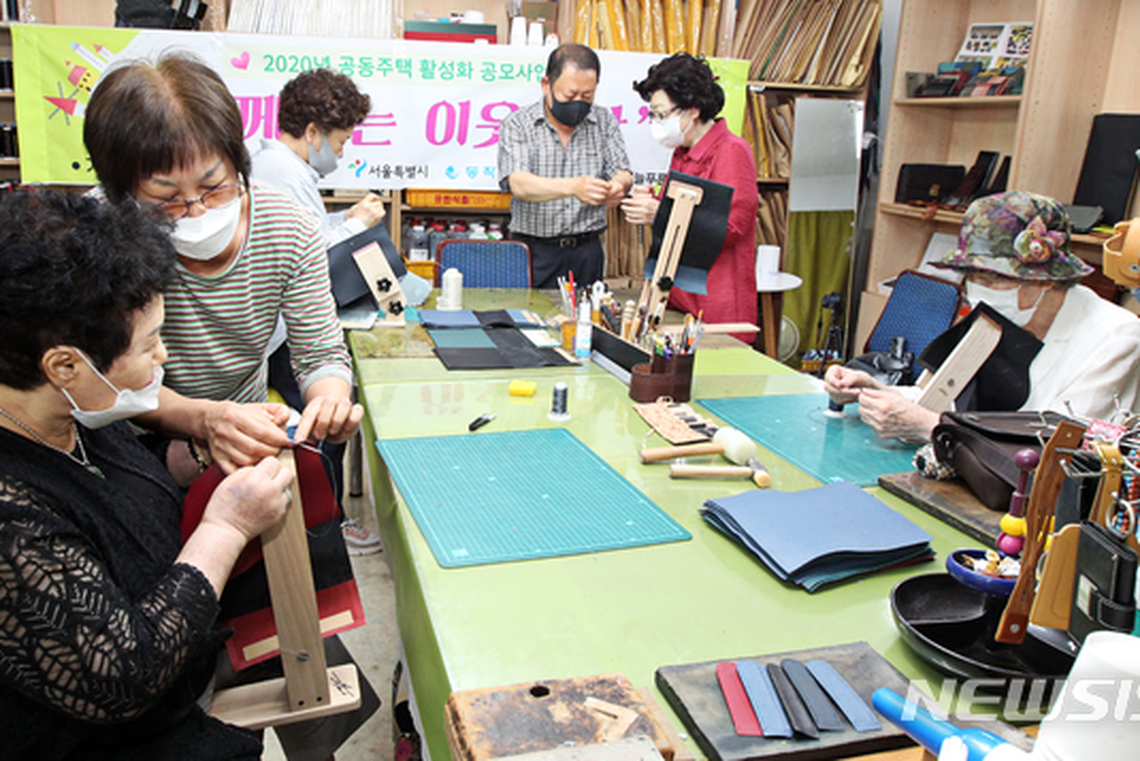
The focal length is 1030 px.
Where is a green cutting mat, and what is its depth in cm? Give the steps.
Pixel: (520, 497)
Edges: (393, 478), (689, 533)
Size in the image = √((689 − 393)² + (533 − 478)²) = 301 px
True size ≈ 44.5 cm
Distance = focal length × true size / size in the image = 1030 × 44.5 / 301 = 152.3 cm
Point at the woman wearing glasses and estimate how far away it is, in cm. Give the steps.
Pixel: (222, 265)
Edges: (150, 65), (282, 444)
Size in the image = √((282 − 150)² + (444 − 65)²) = 401 px
True size ≈ 59.5 cm
Distance = focal length × true size / size in the image = 1030 × 59.5 / 401 = 152.8 cm
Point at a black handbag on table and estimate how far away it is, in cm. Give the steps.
Pixel: (991, 448)
Edges: (938, 461), (1066, 418)
Size in the image = √((1066 − 938)² + (461 − 418)²) = 135 px
True size ≈ 19.9 cm
Distance = focal length × true size / size in the image = 1030 × 19.9 / 135 = 151.8 cm
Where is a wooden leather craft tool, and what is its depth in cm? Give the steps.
Pixel: (1038, 527)
Edges: (1008, 642), (1066, 421)
Size in the image = √((1066 − 1008)² + (642 − 421)²) = 228 px
True size ≈ 23.2 cm
Distance = focal length × true size / size in the image = 1030 × 23.2 / 228 = 104.8 cm
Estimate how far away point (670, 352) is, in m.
1.99
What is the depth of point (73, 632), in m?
1.04
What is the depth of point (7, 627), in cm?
102.1
